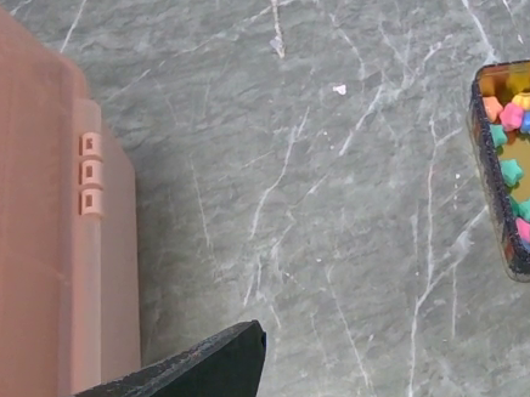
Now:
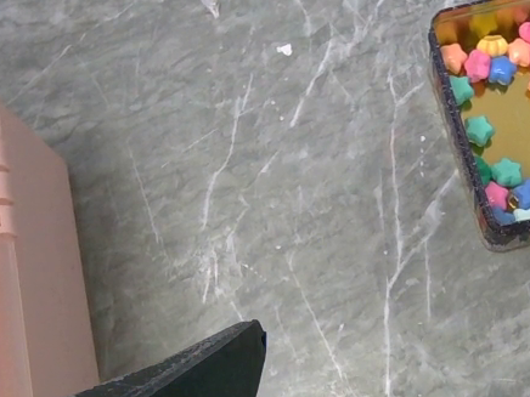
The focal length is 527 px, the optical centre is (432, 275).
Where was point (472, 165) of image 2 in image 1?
[504, 199]
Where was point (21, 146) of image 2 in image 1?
[110, 144]
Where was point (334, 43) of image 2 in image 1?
[384, 87]
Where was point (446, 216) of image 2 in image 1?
[475, 246]
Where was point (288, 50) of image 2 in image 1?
[343, 90]
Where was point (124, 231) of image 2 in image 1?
[178, 233]
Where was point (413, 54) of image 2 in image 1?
[454, 103]
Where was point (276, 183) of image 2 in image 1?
[322, 204]
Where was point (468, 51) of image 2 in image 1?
[504, 104]
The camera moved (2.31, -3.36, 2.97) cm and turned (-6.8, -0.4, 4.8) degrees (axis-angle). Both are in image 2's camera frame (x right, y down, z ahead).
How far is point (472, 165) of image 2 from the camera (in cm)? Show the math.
Same point in image 1: (504, 199)
Lens distortion: small
Corrected for the turn = (504, 199) rotated by (6.8, 0.4, -4.8) degrees = (500, 128)
Parallax in y = 128 - 165 = -37 px
Pixels from centre = 128 - 275 = -147 px
Depth = (focal length * move down - pixels from centre * move ahead) / parallax = (527 * (-3.36) - (-147) * 2.97) / (-37) = (-1770.72 - (-436.59)) / (-37) = -1334.13 / (-37) = 36.1 cm
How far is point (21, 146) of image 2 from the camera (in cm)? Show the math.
Same point in image 1: (110, 144)
Lens distortion: too large to triangulate
Depth by eye: about 30.8 cm
